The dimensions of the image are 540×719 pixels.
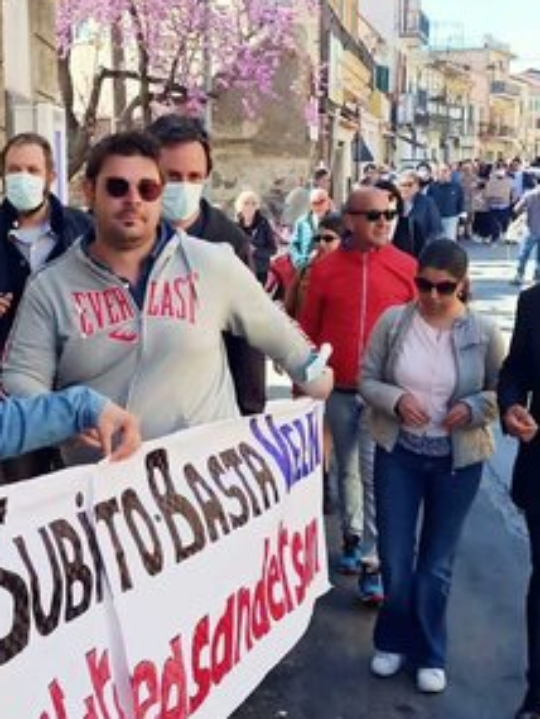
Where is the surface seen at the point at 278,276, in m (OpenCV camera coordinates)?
(0.06, -0.61, 8.14)

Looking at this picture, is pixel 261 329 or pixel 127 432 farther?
pixel 261 329

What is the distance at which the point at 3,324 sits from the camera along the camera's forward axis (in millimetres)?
4427

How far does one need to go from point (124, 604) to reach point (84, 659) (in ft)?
0.73

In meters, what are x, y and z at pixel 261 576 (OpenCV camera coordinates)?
(-0.03, 0.66, 3.38)

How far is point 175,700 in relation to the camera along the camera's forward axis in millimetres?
2820

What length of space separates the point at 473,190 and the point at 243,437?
3018cm

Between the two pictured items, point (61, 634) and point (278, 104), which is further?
point (278, 104)

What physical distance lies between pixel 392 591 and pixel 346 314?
5.10ft

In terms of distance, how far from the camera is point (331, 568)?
574cm

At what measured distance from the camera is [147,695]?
2.68 m

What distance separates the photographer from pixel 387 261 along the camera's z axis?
561 centimetres

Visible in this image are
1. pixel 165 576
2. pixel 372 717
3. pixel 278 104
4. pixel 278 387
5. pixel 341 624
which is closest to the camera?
pixel 165 576

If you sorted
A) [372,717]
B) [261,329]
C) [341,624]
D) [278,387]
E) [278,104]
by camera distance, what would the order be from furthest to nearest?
[278,104]
[278,387]
[341,624]
[372,717]
[261,329]

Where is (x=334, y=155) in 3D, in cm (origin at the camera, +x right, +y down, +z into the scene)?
(211, -683, 3755)

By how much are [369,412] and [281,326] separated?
1.38m

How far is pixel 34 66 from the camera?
923cm

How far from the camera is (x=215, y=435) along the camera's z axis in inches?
124

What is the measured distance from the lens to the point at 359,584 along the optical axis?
553cm

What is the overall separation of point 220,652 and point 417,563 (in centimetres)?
162

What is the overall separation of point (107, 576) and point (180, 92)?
15075 mm

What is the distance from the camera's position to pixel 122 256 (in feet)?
10.4

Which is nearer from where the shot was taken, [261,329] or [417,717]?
[261,329]
